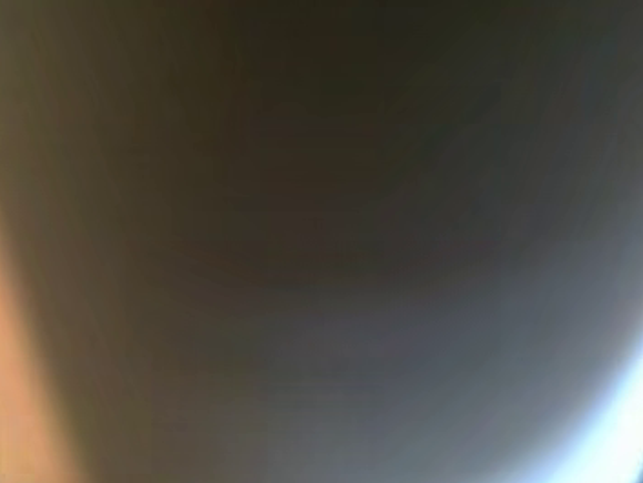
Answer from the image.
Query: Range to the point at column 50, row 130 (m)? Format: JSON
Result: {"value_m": 0.046}
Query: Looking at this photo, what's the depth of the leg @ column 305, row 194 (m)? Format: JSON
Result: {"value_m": 0.048}
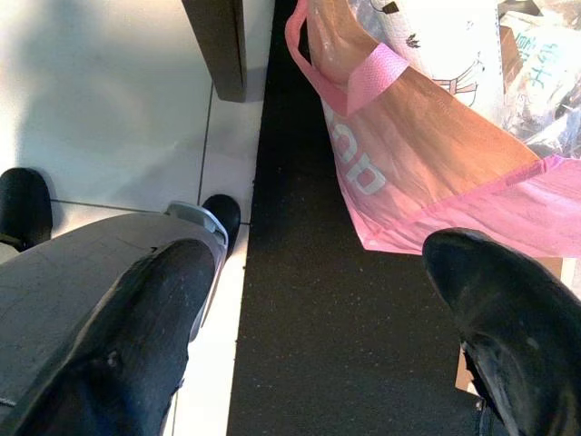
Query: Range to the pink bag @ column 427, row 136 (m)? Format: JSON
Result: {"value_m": 0.237}
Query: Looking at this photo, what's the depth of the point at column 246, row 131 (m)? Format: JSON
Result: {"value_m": 0.592}
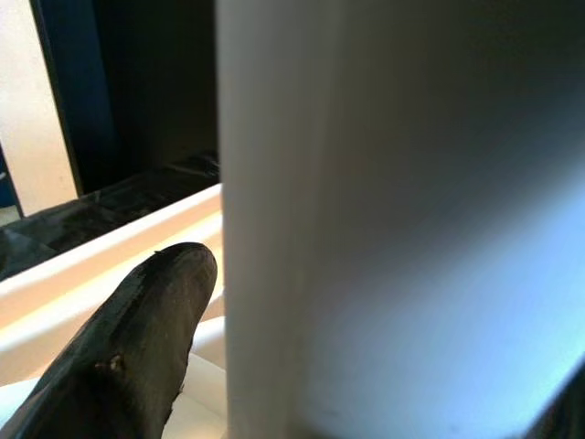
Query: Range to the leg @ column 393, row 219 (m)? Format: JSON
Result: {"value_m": 0.039}
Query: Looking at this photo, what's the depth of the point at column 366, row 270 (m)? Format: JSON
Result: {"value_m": 0.043}
